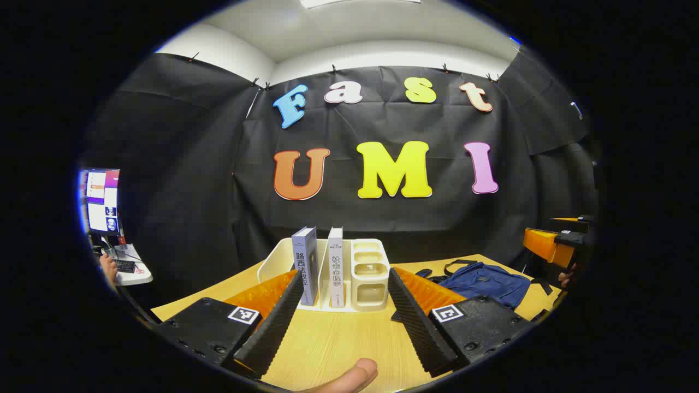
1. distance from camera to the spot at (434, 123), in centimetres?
about 72.1 centimetres
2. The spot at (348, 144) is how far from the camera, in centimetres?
about 78.6 centimetres
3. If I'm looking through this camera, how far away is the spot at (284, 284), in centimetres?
about 11.4 centimetres
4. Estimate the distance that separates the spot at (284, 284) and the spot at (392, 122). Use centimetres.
about 85.8 centimetres
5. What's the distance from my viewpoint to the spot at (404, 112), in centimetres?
about 74.5 centimetres
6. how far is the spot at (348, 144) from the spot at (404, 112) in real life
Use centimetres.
about 35.1 centimetres
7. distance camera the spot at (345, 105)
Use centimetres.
about 79.3 centimetres
